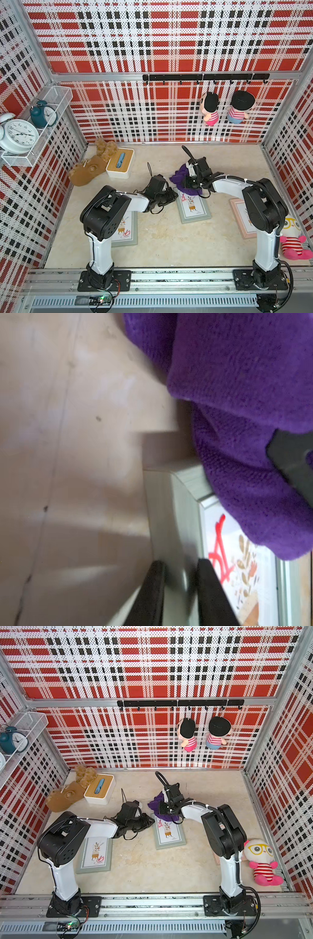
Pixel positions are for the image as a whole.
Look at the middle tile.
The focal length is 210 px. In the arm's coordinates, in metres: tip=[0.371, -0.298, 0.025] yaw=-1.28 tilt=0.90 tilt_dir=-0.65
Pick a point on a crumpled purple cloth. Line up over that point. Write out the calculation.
Crumpled purple cloth: pixel (264, 367)
Where the gripper would land: (177, 570)
Offset right in the image ≈ -0.004 m
Offset up in the image ≈ 0.075 m
Image right, in the arm's axes = (cos(yaw), sin(yaw)) = (cos(-1.28), sin(-1.28)) = (0.287, -0.958)
Image up, in the arm's axes = (-sin(yaw), cos(yaw)) = (0.958, 0.287)
Move = offset right × image right + offset up × image up = -0.004 × (0.287, -0.958) + 0.075 × (0.958, 0.287) = (0.071, 0.025) m
New position = tip + move = (0.371, -0.298) + (0.071, 0.025) = (0.442, -0.273) m
Distance to move = √(0.071² + 0.025²) = 0.075 m
Lined up to begin with (within 0.02 m)? 0.075 ≥ 0.02, so no
